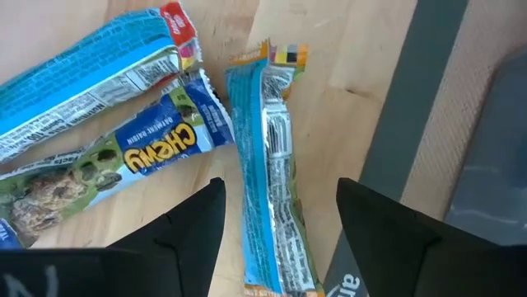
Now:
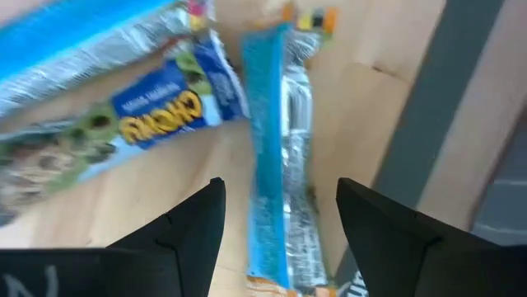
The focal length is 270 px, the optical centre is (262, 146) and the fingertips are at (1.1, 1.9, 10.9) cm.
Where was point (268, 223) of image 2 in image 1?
[258, 236]
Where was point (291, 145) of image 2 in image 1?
[274, 167]
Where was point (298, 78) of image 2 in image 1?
[277, 108]
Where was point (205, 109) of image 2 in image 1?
[197, 137]
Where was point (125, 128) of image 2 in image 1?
[129, 158]
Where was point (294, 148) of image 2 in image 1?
[277, 170]
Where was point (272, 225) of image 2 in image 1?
[262, 238]
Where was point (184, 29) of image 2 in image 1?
[176, 69]
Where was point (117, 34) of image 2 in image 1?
[117, 77]
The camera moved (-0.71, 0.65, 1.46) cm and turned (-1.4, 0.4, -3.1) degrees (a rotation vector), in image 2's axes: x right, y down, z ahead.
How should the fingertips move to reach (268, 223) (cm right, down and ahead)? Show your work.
Match in image 1: (258, 236)
Lens distortion: small
Without the rotation = (258, 236) rotated by (1.4, -0.4, 3.1) degrees = (252, 228)
Disparity in x = 252 - 268 = -16 px
Pixels from centre = 252 - 262 = -10 px
Depth = (focal length · move right - pixels from centre · move ahead) / disparity = (270 · (-0.71) - (-10) · 1.46) / (-16) = (-191.7 - (-14.6)) / (-16) = -177.1 / (-16) = 11.1 cm
Right of the camera = (x - centre x) · depth / focal length = (268 - 262) · 11.1 / 270 = 0.2 cm
Down from the camera = (y - centre y) · depth / focal length = (223 - 146) · 11.1 / 270 = 3.2 cm
Offset = (right, down, depth) - fingertips = (0.2, 3.2, 11.1) - (1.1, 1.9, 10.9) = (-0.9, 1.3, 0.2) cm
Between the fingers? maybe
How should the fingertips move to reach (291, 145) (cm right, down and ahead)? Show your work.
Match in image 1: (274, 167)
Lens distortion: small
Without the rotation = (274, 167) rotated by (1.4, -0.4, 3.1) degrees = (271, 161)
Disparity in x = 271 - 291 = -20 px
Pixels from centre = 271 - 262 = 9 px
Depth = (focal length · move right - pixels from centre · move ahead) / disparity = (270 · (-0.71) - 9 · 1.46) / (-20) = (-191.7 - 13.14) / (-20) = -204.84 / (-20) = 10.2 cm
Right of the camera = (x - centre x) · depth / focal length = (291 - 262) · 10.2 / 270 = 1.1 cm
Down from the camera = (y - centre y) · depth / focal length = (145 - 146) · 10.2 / 270 = 0.0 cm
Offset = (right, down, depth) - fingertips = (1.1, 0.0, 10.2) - (1.1, 1.9, 10.9) = (0.0, -1.9, -0.7) cm
Between the fingers? no
